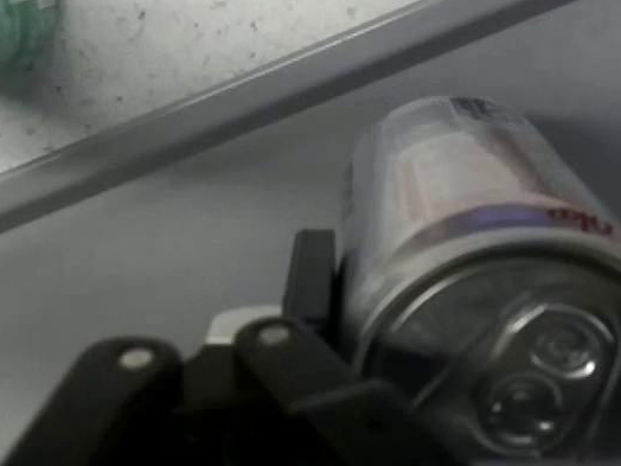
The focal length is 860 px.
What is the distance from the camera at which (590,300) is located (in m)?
0.133

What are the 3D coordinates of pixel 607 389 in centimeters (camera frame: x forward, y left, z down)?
(13.6, -4.6, 2.4)

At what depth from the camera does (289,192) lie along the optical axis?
0.283 metres

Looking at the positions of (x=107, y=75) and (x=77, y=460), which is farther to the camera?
(x=107, y=75)

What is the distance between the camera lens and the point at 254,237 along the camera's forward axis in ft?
0.948

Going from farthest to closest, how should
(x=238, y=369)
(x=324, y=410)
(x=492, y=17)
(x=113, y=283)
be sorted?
(x=113, y=283)
(x=492, y=17)
(x=238, y=369)
(x=324, y=410)

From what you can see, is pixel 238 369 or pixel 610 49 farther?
pixel 610 49

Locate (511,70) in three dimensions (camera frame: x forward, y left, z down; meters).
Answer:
(0.268, -0.063, -0.051)

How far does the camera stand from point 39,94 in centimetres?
27.5

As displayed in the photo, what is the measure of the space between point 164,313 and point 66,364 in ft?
0.132

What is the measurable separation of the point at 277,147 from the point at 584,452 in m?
0.161

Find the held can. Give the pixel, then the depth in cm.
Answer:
(471, 180), 15.6 cm

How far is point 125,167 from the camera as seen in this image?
0.274m

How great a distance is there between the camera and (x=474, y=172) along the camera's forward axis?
0.526ft

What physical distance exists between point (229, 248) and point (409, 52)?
88 millimetres

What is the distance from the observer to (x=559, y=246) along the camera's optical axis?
131 millimetres

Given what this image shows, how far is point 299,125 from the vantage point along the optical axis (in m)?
0.275

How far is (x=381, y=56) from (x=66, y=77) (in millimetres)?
99
